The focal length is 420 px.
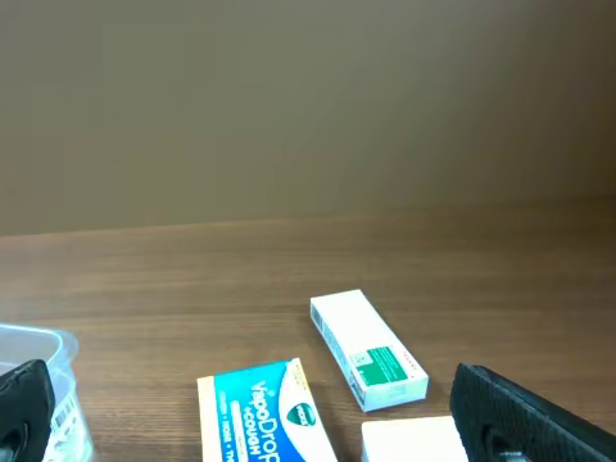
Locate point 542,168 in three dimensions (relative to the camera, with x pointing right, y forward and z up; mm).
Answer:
(334, 635, 90)

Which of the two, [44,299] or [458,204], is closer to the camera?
[44,299]

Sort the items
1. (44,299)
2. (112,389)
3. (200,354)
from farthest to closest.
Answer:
(44,299) → (200,354) → (112,389)

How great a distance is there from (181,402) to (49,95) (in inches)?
18.08

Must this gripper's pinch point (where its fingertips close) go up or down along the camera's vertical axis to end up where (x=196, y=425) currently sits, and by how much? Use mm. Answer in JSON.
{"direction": "down", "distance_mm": 110}

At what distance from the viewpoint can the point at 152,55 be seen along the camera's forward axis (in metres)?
0.520

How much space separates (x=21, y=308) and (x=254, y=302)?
0.880 ft

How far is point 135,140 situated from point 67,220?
0.585 feet

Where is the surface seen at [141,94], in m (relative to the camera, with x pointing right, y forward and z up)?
(-0.225, 0.541, 0.185)

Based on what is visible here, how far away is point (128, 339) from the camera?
15.32 inches

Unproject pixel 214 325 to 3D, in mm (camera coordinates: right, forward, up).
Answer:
(-93, 408, -94)

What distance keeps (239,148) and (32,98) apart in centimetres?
29.2

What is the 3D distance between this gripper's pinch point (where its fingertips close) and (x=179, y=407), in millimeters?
263

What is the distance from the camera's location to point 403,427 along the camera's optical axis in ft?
0.850

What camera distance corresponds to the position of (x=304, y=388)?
29.9cm

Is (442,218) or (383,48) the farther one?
(442,218)

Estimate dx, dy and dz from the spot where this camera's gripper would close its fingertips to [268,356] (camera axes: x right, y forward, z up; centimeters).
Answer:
(-2.5, 27.3, -7.6)

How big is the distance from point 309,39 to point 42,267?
46.2cm

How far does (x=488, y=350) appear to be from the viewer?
0.371 meters

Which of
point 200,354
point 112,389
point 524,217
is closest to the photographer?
point 112,389

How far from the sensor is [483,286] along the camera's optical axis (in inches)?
18.11

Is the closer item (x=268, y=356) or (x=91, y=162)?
(x=268, y=356)

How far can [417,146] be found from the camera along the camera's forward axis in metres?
0.606

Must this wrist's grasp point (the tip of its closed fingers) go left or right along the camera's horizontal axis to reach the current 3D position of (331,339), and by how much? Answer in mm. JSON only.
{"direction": "right", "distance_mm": 30}

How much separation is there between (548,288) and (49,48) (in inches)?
25.83

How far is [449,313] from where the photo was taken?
420mm

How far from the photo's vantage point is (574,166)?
63.7 centimetres
